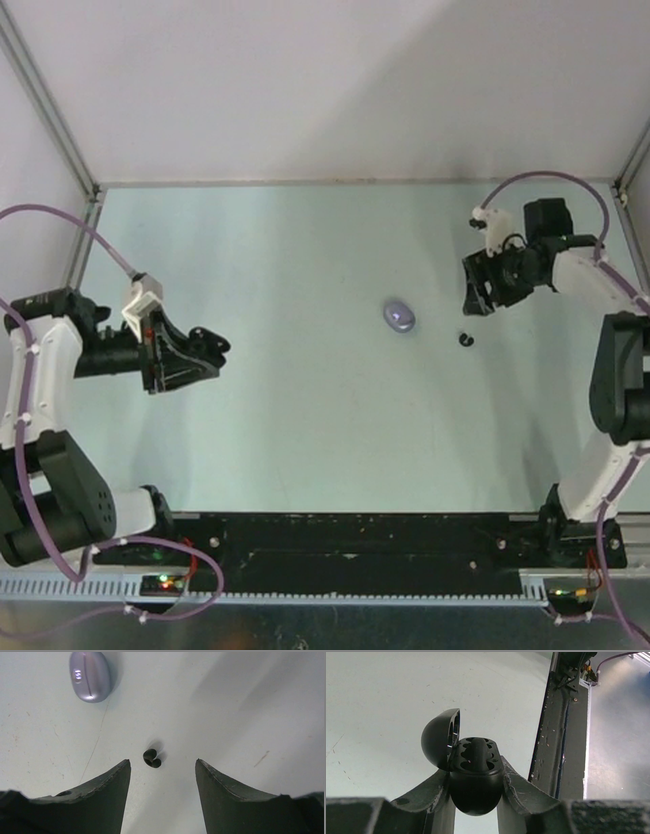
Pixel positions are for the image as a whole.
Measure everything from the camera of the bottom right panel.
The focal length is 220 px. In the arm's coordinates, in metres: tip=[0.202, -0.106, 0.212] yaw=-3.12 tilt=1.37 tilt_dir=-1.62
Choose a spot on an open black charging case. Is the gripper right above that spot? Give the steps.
Open black charging case: at (475, 759)
Where the gripper would land: (478, 762)
Gap right in the image ≈ -0.016 m
Gap up in the image ≈ -0.016 m
Image right, in the arm's axes = (cos(yaw), sin(yaw)) = (cos(-3.12), sin(-3.12)) = (-1.000, -0.022)
Image up, in the arm's axes = (-sin(yaw), cos(yaw)) = (0.022, -1.000)
Move = gap right × image right + gap up × image up = -0.016 × (-1.000, -0.022) + (-0.016) × (0.022, -1.000) = (0.016, 0.016) m
Goal = tip + move = (0.202, -0.106) + (0.016, 0.016) = (0.218, -0.090) m
Length of the move = √(0.016² + 0.016²) = 0.023 m
Lined up (within 0.02 m)? 0.023 ≥ 0.02, so no
